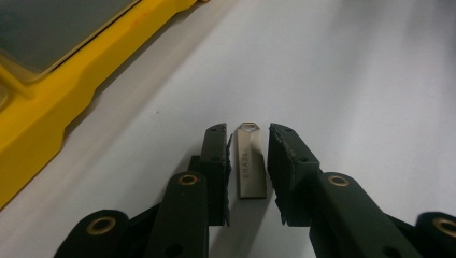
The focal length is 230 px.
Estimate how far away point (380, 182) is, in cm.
11.4
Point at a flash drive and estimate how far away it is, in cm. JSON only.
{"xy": [250, 166], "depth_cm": 9.5}
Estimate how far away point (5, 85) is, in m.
0.093
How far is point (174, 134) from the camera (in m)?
0.125
